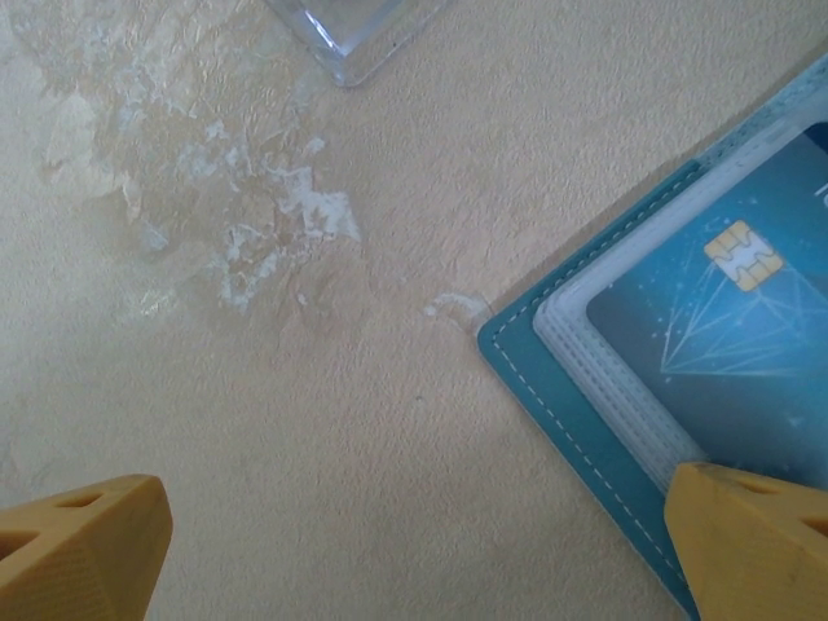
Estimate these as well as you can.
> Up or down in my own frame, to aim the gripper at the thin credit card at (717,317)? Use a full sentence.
In the end effector's frame, the vertical direction toward the thin credit card at (717,317) is up.
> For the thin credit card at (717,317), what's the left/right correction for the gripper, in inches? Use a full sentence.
The lateral shift required before the jaws line up with the thin credit card at (717,317) is 2.2 in right.
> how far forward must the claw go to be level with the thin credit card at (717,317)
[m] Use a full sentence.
Only counting the approach direction, the thin credit card at (717,317) is forward of the fingertip plane by 0.014 m.
